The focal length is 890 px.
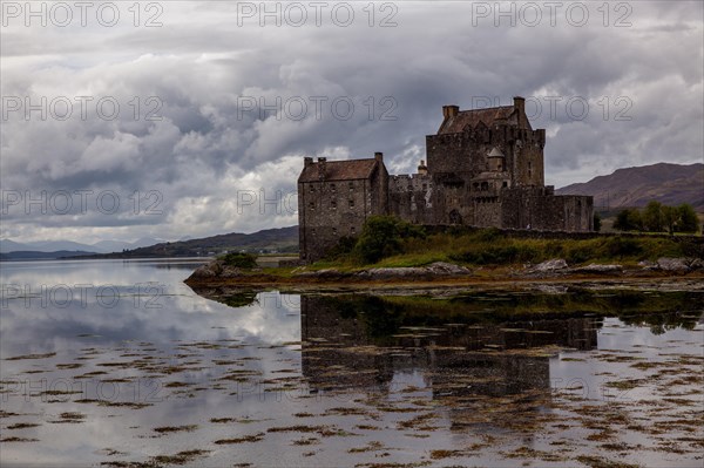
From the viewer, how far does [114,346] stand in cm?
3488

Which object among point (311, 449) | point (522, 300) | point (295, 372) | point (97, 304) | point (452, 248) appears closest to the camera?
point (311, 449)

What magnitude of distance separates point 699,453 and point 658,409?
142 inches

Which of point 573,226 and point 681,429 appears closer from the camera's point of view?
point 681,429

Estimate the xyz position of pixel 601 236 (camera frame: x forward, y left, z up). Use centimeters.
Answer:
(6981, -1951, -18)

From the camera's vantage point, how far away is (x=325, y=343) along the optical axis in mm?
32719

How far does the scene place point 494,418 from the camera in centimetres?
1891

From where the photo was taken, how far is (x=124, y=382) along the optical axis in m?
25.1

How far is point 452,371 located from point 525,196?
174 feet

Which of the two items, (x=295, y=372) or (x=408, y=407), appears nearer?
(x=408, y=407)

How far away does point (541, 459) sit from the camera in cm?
1564

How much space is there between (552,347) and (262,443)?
14.6 m

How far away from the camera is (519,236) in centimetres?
7275

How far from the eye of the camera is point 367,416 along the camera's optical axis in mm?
19422

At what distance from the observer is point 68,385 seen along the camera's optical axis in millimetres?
24859

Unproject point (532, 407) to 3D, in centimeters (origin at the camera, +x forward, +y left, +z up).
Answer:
(1992, -402, -388)

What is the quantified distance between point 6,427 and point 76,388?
498 cm

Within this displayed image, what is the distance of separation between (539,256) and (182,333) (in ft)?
122

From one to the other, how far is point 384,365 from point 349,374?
184 centimetres

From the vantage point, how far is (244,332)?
3856cm

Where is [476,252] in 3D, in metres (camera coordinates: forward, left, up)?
(70.69, -9.90, -1.49)

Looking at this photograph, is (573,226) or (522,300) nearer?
(522,300)

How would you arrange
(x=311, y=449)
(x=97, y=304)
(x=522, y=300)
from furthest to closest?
(x=97, y=304), (x=522, y=300), (x=311, y=449)
